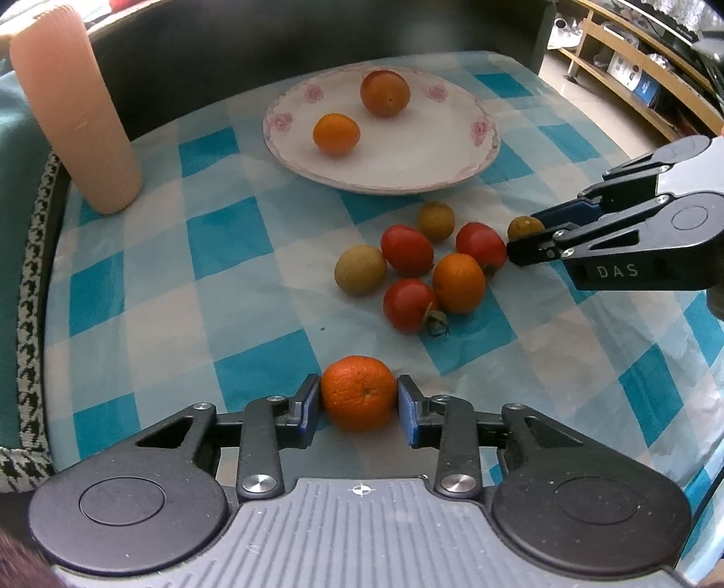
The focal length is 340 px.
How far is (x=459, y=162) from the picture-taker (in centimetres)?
23.0

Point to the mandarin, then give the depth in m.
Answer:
[358, 393], 0.137 m

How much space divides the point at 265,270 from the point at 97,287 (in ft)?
0.441

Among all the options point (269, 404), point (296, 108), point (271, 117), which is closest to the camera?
point (269, 404)

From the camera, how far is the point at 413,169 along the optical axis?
0.233 metres

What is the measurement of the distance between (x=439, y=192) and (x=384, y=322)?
0.110 m

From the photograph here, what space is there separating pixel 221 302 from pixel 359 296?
3.26 inches

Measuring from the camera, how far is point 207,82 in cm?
26.2

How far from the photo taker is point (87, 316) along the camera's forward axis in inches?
7.14

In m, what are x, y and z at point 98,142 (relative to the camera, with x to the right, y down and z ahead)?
(-0.192, -0.119, 0.169)

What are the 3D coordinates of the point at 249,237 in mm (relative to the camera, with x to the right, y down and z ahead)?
(-74, -46, 213)

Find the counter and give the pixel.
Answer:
(253, 281)

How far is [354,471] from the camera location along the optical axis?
151 millimetres

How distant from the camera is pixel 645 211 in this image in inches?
4.15

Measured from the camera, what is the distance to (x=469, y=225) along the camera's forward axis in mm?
192

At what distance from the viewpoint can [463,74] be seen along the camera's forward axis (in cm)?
31.8

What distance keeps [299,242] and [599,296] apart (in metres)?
0.209

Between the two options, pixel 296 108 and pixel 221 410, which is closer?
pixel 221 410

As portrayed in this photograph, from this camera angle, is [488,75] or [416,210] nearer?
[416,210]
